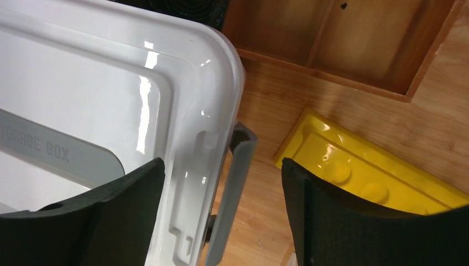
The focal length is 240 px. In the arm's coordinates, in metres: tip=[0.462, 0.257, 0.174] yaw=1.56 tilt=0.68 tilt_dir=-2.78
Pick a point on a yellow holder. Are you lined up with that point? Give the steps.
Yellow holder: at (337, 155)
Going straight down, the gripper lands at: (222, 162)
Gap right in the picture ~ 0.086 m
Gap up in the picture ~ -0.032 m, after correcting for the viewing angle (in raw pixels, the point is above the landing spot)
Picture right, in the arm's axes = (cos(yaw), sin(yaw)) = (cos(1.56), sin(1.56)) = (0.011, 1.000)
Picture up, in the arm's axes = (-sin(yaw), cos(yaw)) = (-1.000, 0.011)
Move = gap right * picture right + gap up * picture up = 0.086 * (0.011, 1.000) + (-0.032) * (-1.000, 0.011) = (0.033, 0.086) m
Goal = tip + move = (0.462, 0.257) + (0.033, 0.086) = (0.495, 0.343) m
Length of the move = sqrt(0.033**2 + 0.086**2) = 0.092 m
Lined up (within 0.02 m)? 0.092 >= 0.02, so no
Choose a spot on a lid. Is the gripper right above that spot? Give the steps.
Lid: at (123, 77)
Going straight down, the gripper lands at: (222, 162)
Gap right in the picture ~ -0.059 m
Gap up in the picture ~ 0.052 m
Picture right, in the arm's axes = (cos(yaw), sin(yaw)) = (cos(1.56), sin(1.56)) = (0.011, 1.000)
Picture up, in the arm's axes = (-sin(yaw), cos(yaw)) = (-1.000, 0.011)
Move = gap right * picture right + gap up * picture up = -0.059 * (0.011, 1.000) + 0.052 * (-1.000, 0.011) = (-0.053, -0.058) m
Goal = tip + move = (0.462, 0.257) + (-0.053, -0.058) = (0.409, 0.199) m
Length of the move = sqrt((-0.053)**2 + (-0.058)**2) = 0.079 m
Lined up (within 0.02 m)? 0.079 >= 0.02, so no
